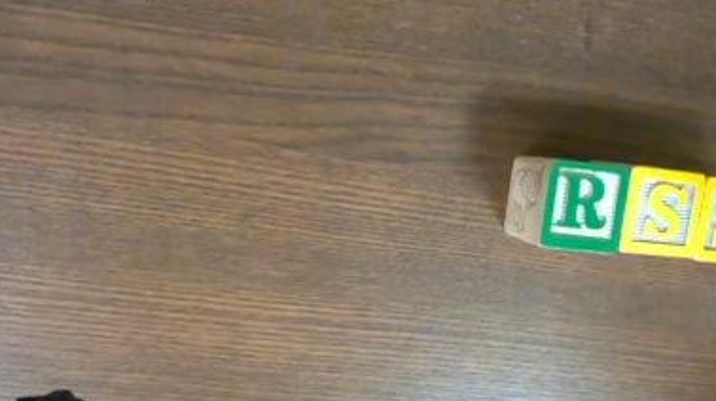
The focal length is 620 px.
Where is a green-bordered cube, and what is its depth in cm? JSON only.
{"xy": [567, 205], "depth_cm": 20.5}
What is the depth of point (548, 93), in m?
0.232
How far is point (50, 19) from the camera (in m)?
0.194
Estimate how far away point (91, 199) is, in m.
0.203
